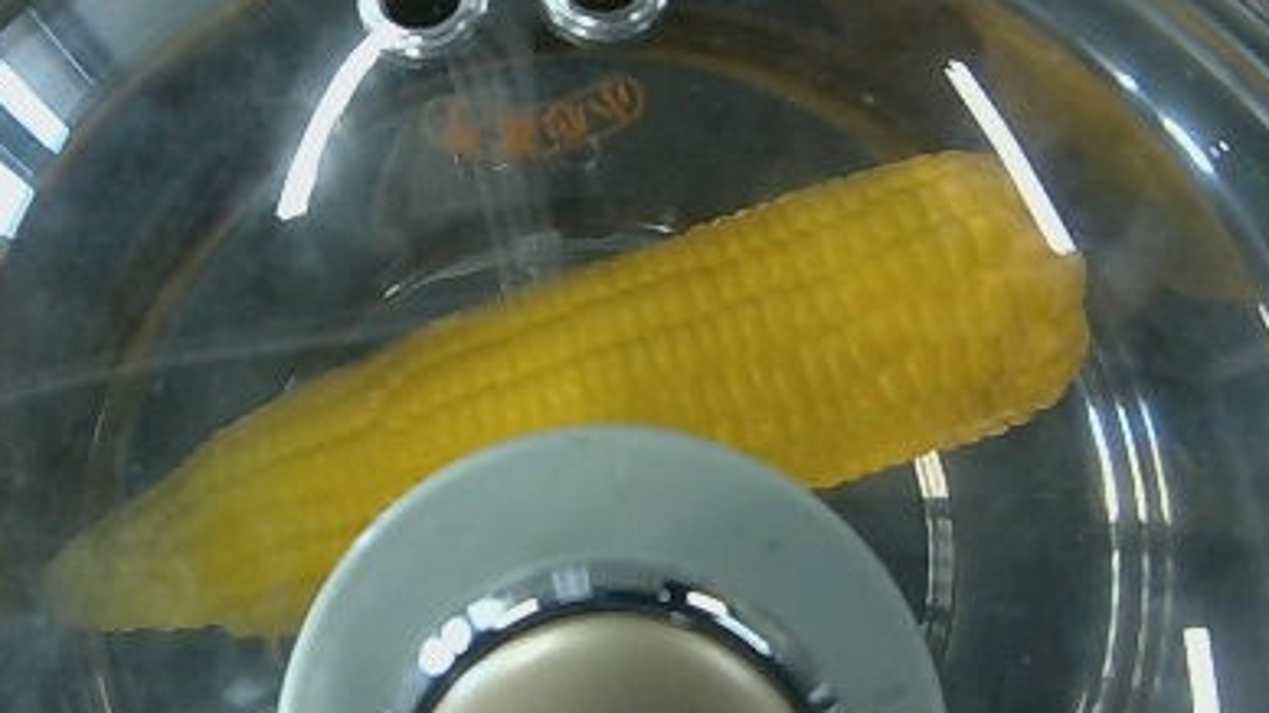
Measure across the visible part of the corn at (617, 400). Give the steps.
Physical span: about 16.9 cm
Edges: (47, 582), (1075, 255)
Apparent span = sqrt((1075 - 47)^2 + (582 - 255)^2) = 1079 px
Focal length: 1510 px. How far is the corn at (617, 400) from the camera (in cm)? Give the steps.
Distance = focal length * physical span / apparent span = 1510 * 16.9 / 1079 = 23.7 cm
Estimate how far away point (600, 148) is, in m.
0.258
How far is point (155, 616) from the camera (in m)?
0.250
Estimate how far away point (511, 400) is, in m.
0.233
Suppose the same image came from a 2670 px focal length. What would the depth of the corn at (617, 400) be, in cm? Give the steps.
Distance = focal length * physical span / apparent span = 2670 * 16.9 / 1079 = 41.8 cm
